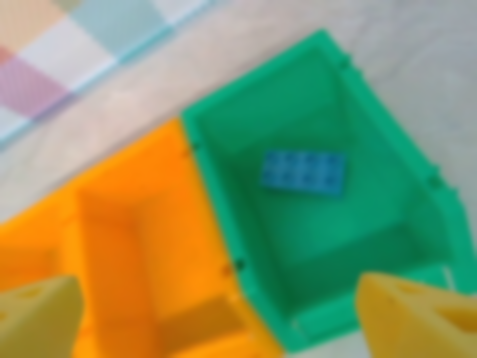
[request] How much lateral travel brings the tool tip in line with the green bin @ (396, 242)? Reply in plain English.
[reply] About 0.13 meters to the right.
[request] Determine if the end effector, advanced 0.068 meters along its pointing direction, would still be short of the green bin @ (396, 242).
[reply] yes
